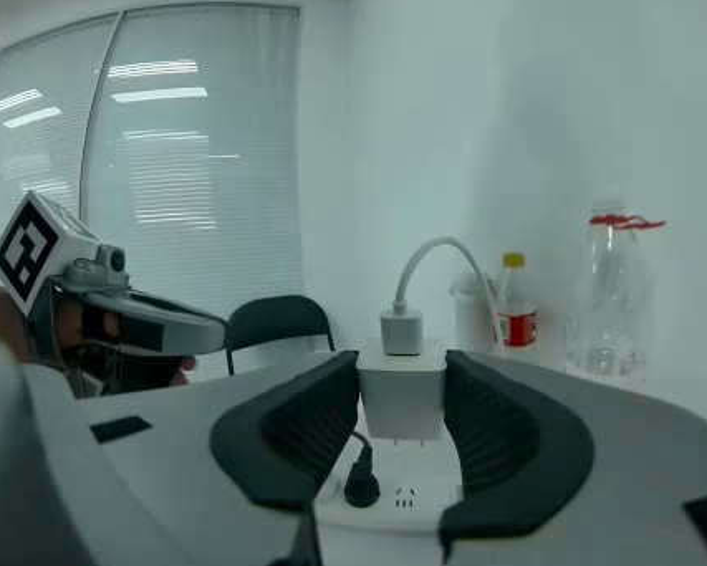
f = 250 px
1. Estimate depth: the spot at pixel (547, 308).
approx. 28.1 cm
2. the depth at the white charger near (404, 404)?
approx. 10.6 cm
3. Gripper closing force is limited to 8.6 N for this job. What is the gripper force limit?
8.6 N
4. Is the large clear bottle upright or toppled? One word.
Upright
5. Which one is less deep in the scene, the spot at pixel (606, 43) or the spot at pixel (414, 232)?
the spot at pixel (606, 43)
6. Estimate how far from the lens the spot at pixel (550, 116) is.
approx. 20.6 cm
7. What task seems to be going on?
A gripper is plugging a white charger into a power strip or unplugging it.
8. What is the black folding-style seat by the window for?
Sitting on
